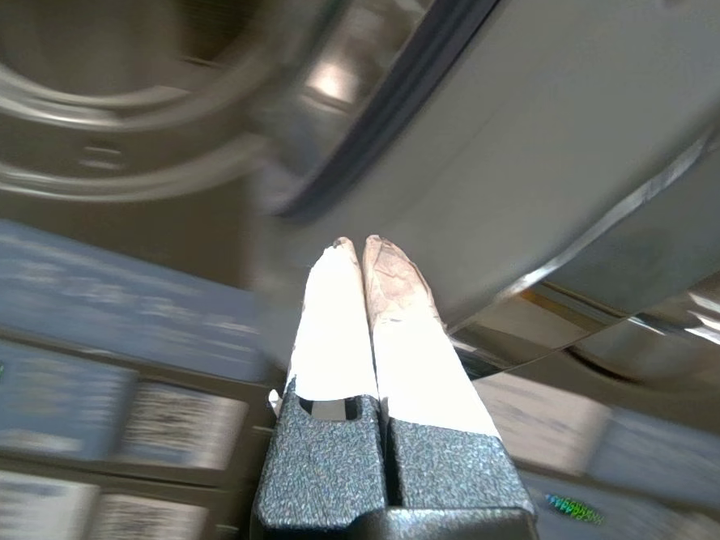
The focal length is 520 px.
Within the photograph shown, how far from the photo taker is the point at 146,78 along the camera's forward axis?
48.2 cm

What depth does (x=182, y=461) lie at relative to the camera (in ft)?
1.840

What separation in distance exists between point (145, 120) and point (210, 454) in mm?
359

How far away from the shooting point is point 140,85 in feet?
1.582

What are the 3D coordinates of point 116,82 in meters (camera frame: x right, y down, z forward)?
(-0.226, -0.174, 0.474)

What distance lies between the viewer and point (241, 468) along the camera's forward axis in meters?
0.594

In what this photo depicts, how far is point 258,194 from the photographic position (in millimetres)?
518

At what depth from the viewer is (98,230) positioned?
0.468 metres

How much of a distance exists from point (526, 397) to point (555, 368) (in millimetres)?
50

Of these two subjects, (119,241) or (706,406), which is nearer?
(119,241)

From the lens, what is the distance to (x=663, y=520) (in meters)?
0.800

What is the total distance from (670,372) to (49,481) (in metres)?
0.757

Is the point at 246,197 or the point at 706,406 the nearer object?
the point at 246,197

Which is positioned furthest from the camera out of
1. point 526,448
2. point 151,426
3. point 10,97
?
point 526,448

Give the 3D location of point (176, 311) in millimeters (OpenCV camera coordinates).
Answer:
(-184, 41, 514)

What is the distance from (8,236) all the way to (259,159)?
236 mm

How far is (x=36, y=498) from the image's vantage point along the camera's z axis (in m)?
0.505

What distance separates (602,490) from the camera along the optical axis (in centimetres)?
72.9

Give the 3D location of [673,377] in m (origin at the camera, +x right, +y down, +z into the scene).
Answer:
(0.415, 0.144, 0.734)

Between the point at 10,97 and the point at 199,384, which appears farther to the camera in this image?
the point at 199,384

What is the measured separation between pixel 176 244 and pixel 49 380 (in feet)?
0.586

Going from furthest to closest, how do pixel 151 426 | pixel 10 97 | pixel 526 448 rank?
pixel 526 448
pixel 151 426
pixel 10 97

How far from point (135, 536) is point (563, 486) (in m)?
0.528
